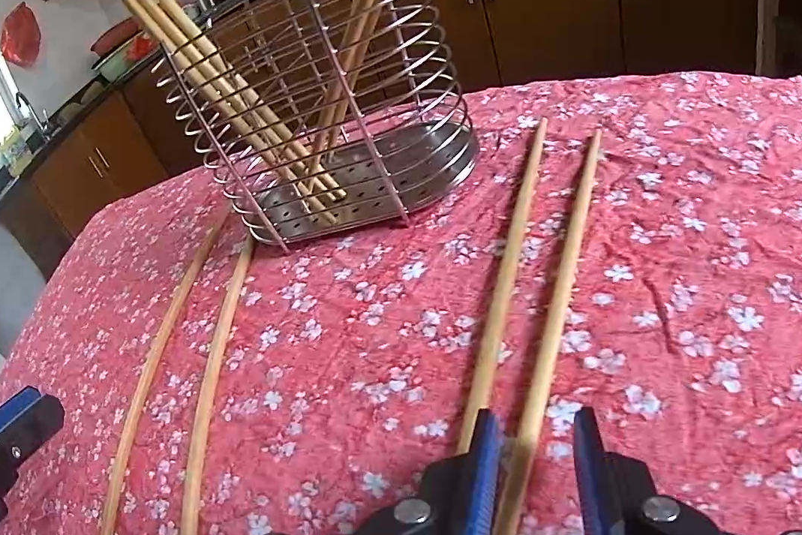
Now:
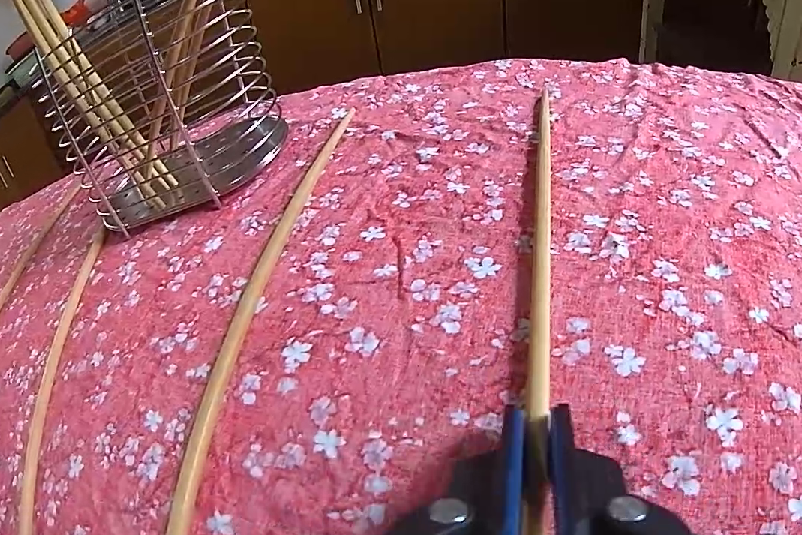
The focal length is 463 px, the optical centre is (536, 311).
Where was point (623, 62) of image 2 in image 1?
[799, 81]
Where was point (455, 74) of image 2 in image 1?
[642, 85]
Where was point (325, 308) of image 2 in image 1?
[588, 361]
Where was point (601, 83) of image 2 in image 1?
[789, 105]
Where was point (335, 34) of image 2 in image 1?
[447, 25]
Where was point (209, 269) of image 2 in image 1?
[417, 302]
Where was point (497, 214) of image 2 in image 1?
[744, 257]
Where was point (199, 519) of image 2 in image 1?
out of view
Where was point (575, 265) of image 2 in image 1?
out of view
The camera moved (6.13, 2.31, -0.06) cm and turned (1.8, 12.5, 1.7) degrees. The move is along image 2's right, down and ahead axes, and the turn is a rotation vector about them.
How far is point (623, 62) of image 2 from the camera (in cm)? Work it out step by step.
In image 1: (799, 81)
Lens distortion: too large to triangulate
Depth ≈ 31.1 cm
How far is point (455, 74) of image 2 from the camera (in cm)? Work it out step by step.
In image 1: (642, 85)
Lens distortion: too large to triangulate
Depth ≈ 29.0 cm
